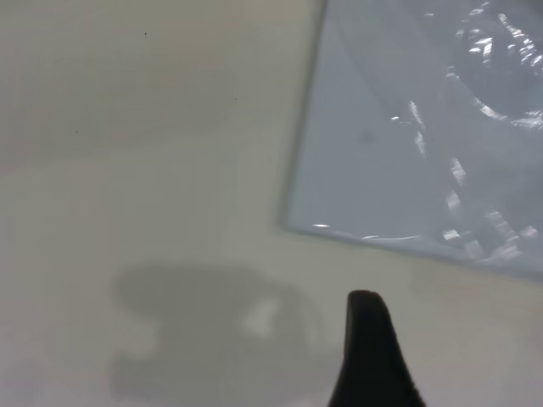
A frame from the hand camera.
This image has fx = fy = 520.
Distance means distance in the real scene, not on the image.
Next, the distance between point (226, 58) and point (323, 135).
3.7 inches
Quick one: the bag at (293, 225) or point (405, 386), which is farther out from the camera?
The bag at (293, 225)
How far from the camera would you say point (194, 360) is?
14.0 inches
